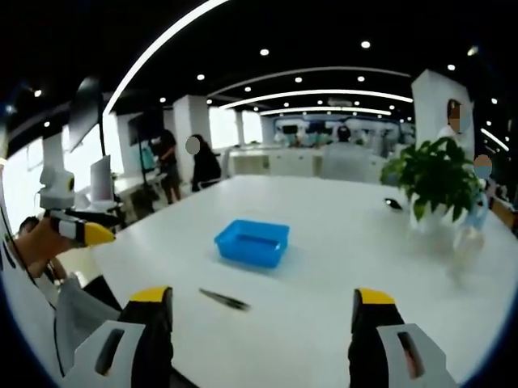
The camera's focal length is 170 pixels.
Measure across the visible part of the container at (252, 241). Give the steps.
Real size ≈ 18.2 cm
Opposite edges: (214, 239), (286, 248)
Size in the image = sqrt((286 - 214)^2 + (248 - 239)^2) = 73 px
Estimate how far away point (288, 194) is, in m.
0.849
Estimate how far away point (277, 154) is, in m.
2.860
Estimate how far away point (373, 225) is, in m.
0.508
